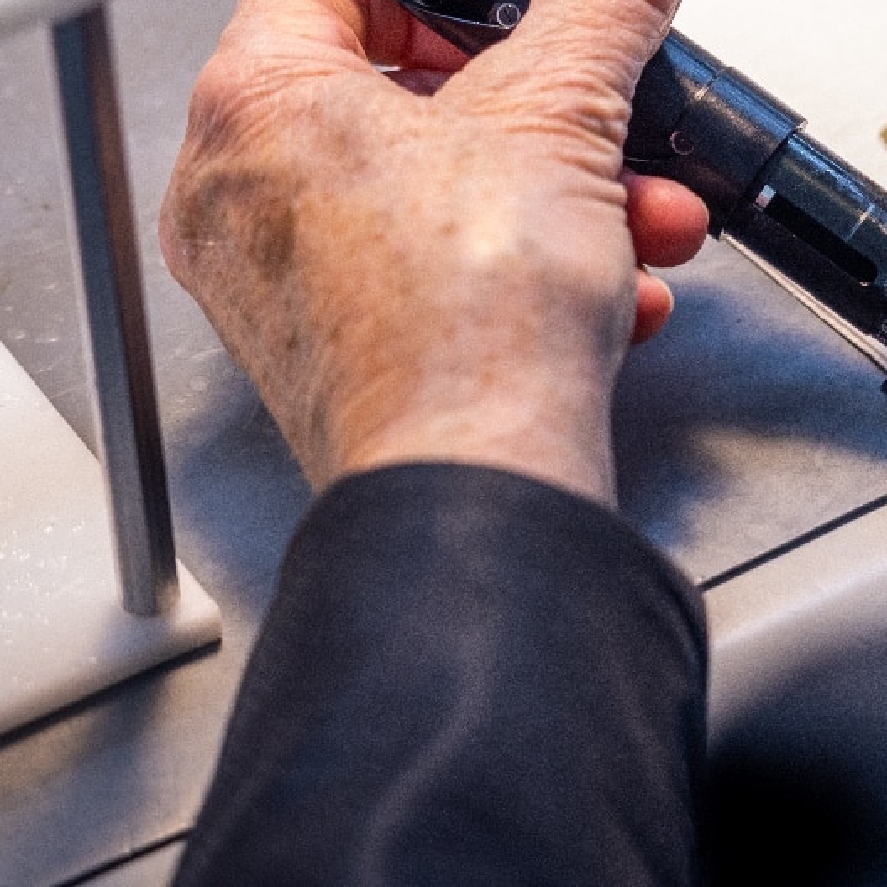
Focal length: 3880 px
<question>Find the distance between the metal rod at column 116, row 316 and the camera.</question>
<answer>67.2 centimetres</answer>
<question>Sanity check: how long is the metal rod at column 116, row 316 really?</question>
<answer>10.4 centimetres</answer>
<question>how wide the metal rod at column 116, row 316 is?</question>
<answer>1.0 centimetres</answer>
